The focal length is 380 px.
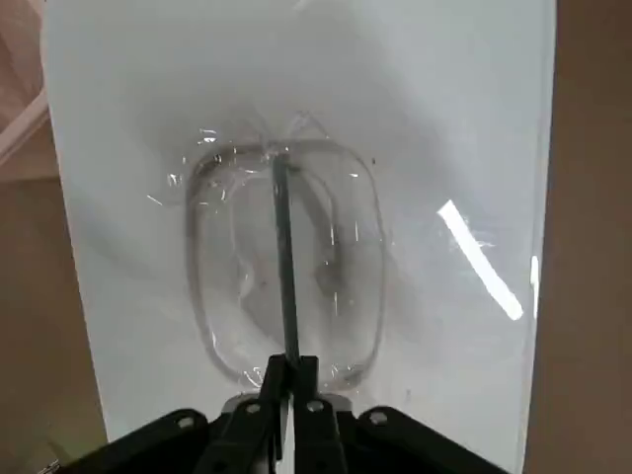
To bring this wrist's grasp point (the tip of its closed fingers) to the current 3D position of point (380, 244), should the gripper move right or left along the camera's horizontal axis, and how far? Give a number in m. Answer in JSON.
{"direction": "right", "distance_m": 0.042}

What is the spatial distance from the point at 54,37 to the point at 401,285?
0.686 feet

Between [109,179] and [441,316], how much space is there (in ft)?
0.624

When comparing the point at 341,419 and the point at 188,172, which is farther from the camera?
the point at 188,172

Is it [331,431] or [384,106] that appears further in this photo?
[384,106]

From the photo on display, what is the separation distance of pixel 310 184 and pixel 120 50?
11.0 cm

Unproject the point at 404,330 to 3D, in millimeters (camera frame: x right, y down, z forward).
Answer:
(47, 50, 207)

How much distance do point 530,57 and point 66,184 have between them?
0.243 meters

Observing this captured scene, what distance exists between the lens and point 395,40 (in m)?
0.180

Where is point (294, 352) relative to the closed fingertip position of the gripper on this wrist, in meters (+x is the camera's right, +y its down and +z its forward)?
(-0.002, -0.003, 0.019)

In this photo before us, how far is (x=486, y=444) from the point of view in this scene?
22.0cm

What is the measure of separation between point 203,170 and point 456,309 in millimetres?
155

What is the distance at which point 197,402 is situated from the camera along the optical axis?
0.206m

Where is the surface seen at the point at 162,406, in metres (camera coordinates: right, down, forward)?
(-0.084, 0.091, 0.207)

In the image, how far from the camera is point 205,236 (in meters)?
0.200

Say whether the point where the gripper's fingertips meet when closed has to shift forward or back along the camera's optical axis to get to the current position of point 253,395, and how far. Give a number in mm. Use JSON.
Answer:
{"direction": "back", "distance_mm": 30}

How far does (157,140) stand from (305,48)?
0.087m

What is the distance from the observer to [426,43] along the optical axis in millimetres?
182

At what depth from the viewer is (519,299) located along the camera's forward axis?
21.2 centimetres

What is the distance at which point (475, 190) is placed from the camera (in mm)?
201

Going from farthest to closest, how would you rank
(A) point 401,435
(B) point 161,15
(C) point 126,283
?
(C) point 126,283 > (B) point 161,15 > (A) point 401,435

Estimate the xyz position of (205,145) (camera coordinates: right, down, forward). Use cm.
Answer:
(-5.7, -4.7, 19.4)

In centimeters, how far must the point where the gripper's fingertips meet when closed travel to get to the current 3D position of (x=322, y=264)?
6.2

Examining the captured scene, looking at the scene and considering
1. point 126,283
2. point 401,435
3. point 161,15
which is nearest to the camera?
point 401,435

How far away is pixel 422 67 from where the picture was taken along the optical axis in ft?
0.606

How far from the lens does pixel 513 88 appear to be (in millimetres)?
192
